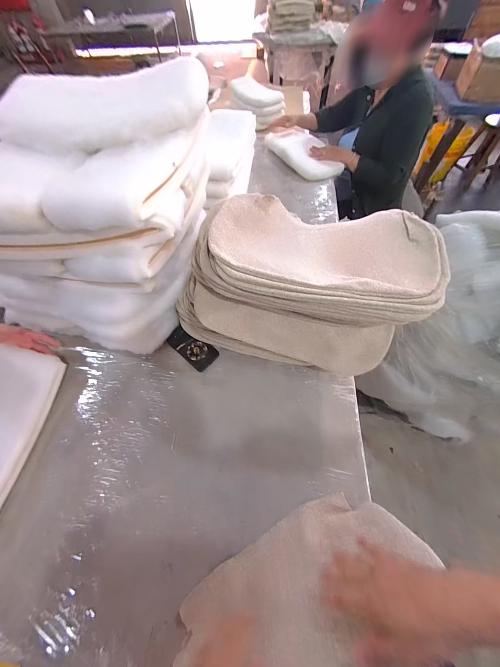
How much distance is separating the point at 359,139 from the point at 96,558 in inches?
67.88

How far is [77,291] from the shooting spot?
22.50 inches

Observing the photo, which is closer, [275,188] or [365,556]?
[365,556]

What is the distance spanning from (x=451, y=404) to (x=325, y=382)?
76.6cm

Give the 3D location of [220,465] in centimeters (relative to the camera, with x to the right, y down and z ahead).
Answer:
(-7.0, 31.0, 58.4)

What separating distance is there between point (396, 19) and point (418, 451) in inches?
70.45

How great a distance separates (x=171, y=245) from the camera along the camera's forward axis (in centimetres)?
56.2

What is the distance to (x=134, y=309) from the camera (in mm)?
617

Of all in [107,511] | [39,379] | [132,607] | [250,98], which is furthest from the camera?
[250,98]

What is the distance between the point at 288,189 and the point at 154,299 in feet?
2.77

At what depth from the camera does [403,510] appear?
44.85 inches

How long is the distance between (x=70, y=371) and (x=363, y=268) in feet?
2.72

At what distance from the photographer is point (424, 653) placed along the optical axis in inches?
10.08

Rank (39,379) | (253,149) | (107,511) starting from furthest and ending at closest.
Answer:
(253,149), (39,379), (107,511)

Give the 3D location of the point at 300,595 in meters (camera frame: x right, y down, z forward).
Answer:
(0.082, 0.425, 0.404)

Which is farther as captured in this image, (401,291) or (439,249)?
(439,249)

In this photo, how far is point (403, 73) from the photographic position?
1004 millimetres

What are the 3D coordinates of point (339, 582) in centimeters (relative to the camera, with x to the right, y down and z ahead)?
(12.6, 35.0, 35.0)

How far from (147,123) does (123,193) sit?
211 mm

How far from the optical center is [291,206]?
1063 mm

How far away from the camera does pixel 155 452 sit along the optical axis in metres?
0.60

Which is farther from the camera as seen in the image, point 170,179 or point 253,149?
point 253,149

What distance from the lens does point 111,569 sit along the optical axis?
50.2 cm
